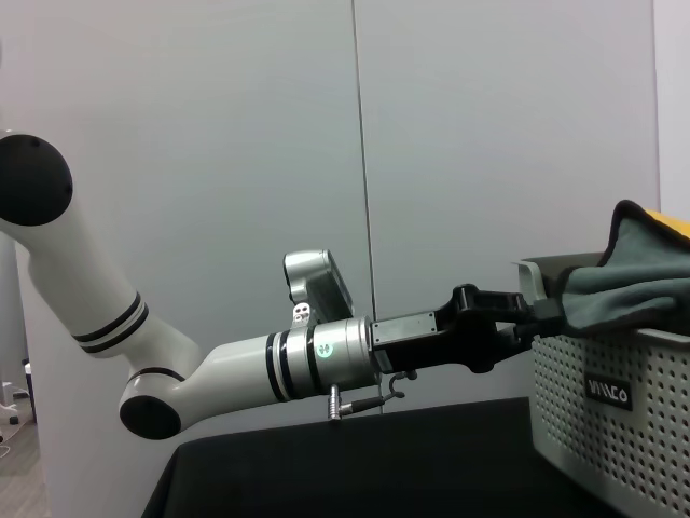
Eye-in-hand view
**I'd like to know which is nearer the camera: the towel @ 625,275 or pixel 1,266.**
towel @ 625,275

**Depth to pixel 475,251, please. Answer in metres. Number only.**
0.848

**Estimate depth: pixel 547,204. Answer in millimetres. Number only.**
855

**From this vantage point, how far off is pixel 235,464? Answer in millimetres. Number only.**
695

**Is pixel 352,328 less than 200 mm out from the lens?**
no

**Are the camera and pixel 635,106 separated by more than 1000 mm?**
no

